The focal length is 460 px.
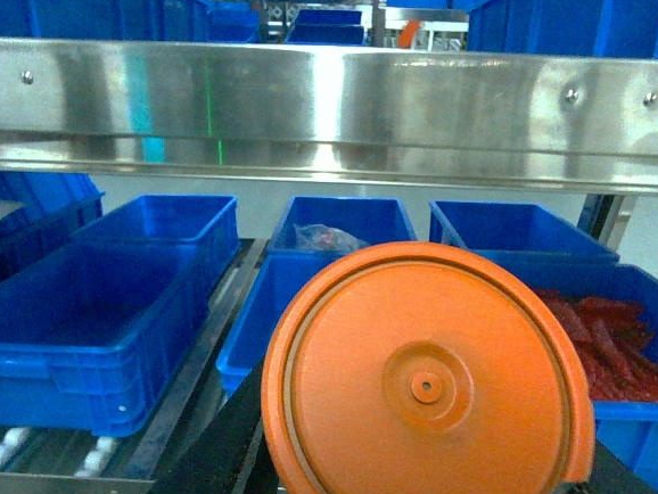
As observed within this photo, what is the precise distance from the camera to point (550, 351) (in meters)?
0.067

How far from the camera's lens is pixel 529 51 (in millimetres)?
608

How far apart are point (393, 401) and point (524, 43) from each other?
2.300 feet

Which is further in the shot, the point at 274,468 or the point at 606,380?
the point at 606,380

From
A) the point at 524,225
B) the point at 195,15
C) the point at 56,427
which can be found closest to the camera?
the point at 56,427

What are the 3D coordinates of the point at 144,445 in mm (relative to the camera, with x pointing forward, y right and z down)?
(655, -268, 288)

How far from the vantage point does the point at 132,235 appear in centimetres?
135.5

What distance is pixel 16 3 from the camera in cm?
44.5

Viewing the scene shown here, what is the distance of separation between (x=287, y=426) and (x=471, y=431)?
2.6 centimetres

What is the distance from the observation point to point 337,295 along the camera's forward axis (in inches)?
2.70

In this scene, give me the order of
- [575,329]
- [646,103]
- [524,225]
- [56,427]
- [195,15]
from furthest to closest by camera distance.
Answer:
1. [524,225]
2. [195,15]
3. [575,329]
4. [56,427]
5. [646,103]

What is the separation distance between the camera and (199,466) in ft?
0.201

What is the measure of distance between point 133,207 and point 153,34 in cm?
70.9

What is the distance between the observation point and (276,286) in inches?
39.23

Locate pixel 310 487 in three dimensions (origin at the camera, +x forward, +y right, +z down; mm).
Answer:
(62, -3, 33)

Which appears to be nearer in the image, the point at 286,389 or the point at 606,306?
the point at 286,389

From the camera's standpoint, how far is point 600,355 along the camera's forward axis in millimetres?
808

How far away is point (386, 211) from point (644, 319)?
73.0 centimetres

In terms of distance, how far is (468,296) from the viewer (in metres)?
0.068

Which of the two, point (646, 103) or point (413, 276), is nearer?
point (413, 276)

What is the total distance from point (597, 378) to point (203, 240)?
844 millimetres

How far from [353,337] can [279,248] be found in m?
0.935

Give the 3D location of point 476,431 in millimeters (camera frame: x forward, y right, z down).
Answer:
(64, 21, 26)
